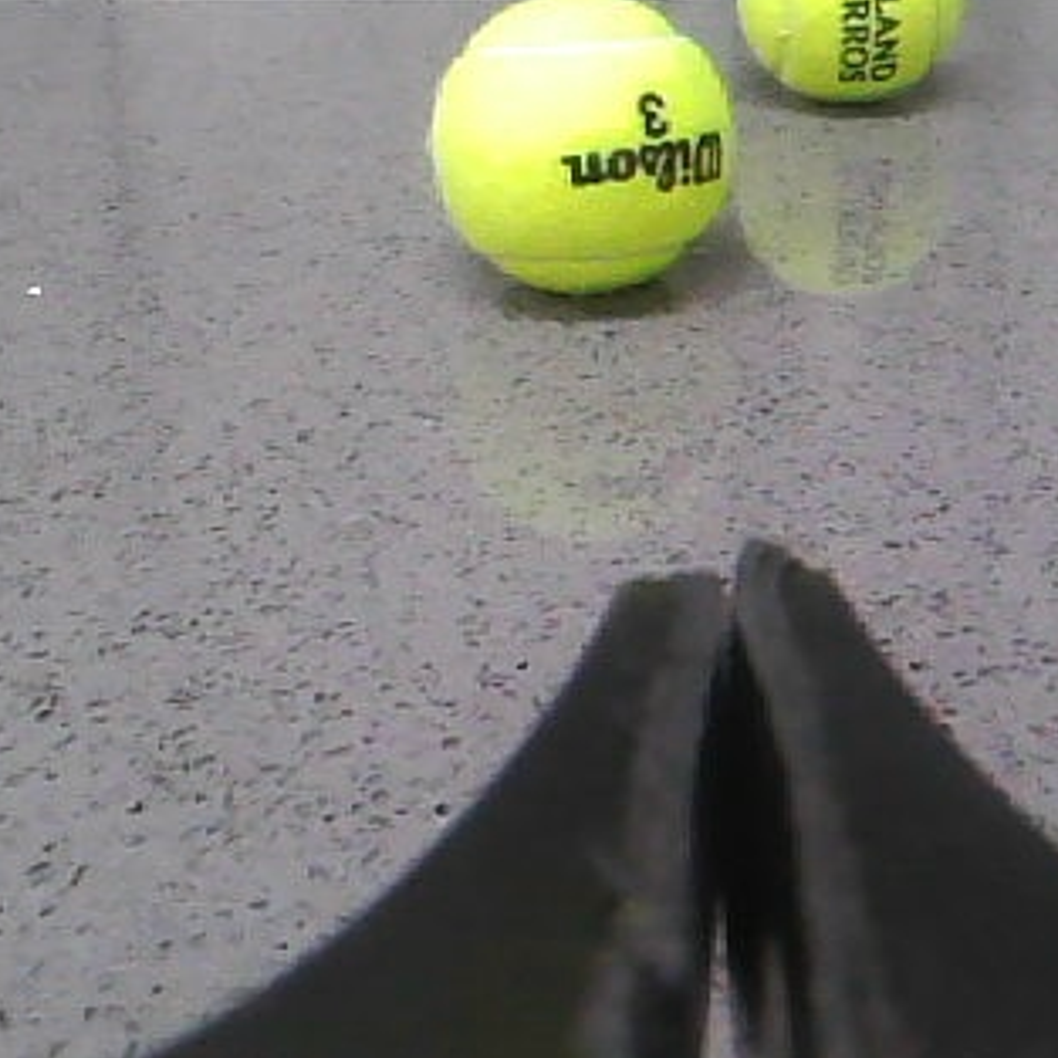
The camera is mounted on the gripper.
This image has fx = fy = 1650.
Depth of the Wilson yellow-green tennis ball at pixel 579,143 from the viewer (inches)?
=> Around 14 in.
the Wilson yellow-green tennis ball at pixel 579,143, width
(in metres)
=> 0.07 m wide.
